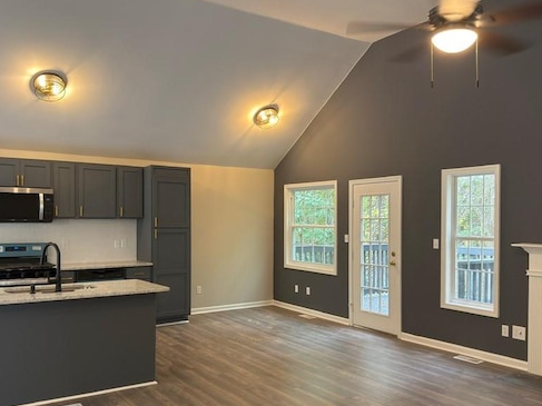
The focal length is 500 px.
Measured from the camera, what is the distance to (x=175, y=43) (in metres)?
5.29

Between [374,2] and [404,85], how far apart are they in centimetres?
138

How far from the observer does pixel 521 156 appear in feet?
16.0

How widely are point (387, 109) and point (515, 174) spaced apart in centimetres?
190

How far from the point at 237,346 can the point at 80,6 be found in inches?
151

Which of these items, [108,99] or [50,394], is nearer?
[50,394]

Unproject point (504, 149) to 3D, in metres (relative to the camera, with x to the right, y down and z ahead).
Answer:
(2.33, -0.53, 5.02)

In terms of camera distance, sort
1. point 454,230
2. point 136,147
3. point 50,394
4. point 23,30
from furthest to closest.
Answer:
point 136,147
point 454,230
point 23,30
point 50,394

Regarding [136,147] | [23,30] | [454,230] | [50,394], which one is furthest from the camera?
[136,147]

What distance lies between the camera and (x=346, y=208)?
693cm

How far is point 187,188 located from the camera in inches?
274

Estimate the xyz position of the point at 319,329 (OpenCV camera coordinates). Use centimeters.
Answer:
(64, 167, 649)

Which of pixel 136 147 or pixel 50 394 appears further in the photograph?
pixel 136 147

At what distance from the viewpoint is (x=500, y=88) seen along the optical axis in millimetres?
5073

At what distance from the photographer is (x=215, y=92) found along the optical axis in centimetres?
623

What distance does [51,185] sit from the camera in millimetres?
6185

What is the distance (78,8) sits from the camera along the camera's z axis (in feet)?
14.8

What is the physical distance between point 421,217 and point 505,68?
180cm

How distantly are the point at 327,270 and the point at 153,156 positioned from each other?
9.93ft

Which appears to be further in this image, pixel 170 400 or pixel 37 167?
pixel 37 167

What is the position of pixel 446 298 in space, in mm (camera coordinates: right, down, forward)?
(1947, 1063, 5516)

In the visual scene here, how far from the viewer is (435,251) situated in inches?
222

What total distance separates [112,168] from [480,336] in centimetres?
494
